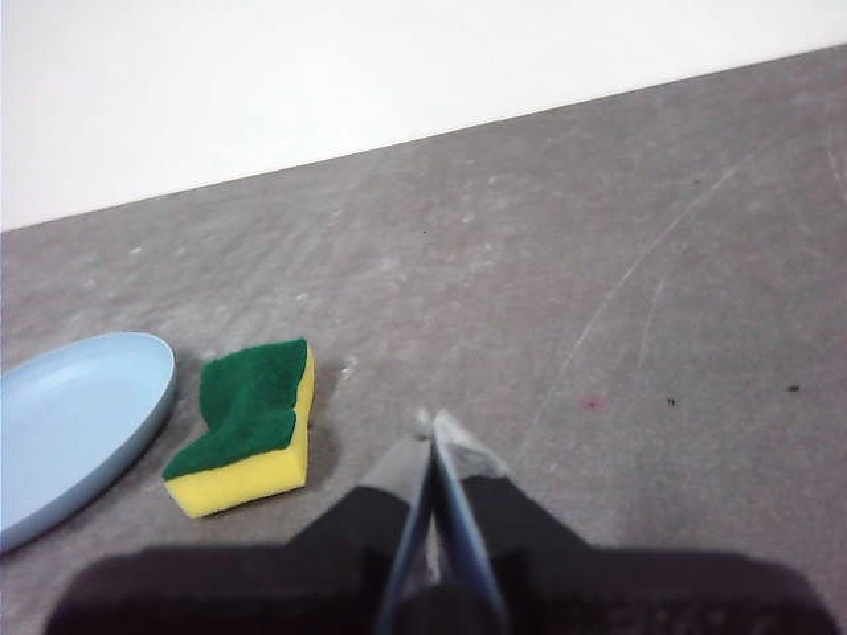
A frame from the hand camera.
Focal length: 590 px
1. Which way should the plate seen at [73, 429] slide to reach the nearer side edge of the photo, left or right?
Left.
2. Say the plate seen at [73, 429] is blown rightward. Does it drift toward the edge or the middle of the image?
The middle.
